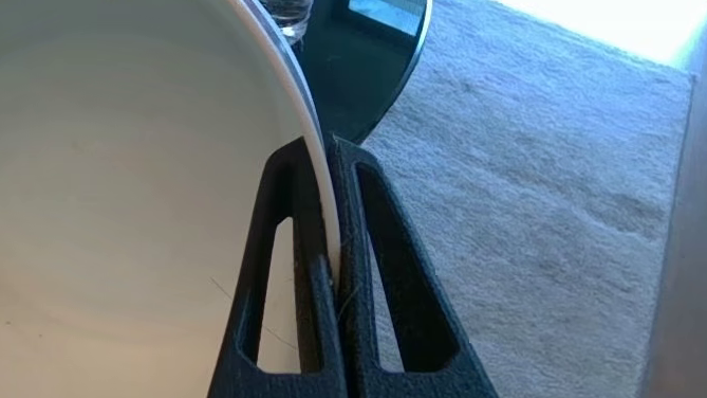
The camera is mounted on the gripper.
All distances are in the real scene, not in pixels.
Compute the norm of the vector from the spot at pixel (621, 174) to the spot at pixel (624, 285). approx 24.5 cm
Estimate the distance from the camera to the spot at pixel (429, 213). Estimated at 110.1 cm.
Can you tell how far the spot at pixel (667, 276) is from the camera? That's 112.9 cm.
